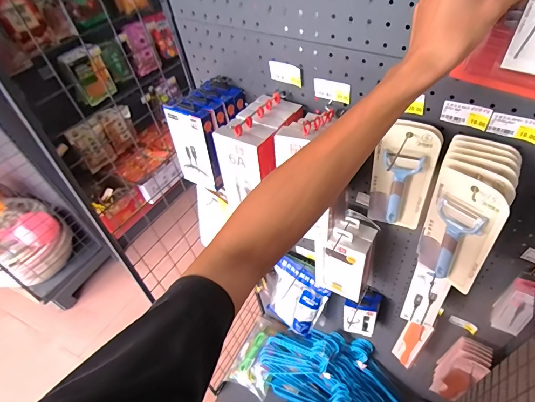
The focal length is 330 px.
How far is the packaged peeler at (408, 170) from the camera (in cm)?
53.2
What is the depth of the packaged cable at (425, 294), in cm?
63.9
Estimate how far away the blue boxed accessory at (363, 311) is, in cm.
88.4
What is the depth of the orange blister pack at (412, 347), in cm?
83.6
